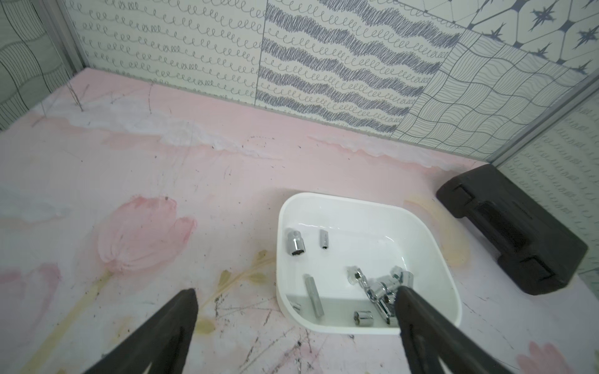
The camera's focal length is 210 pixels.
- the box at [282, 226] lateral side: left
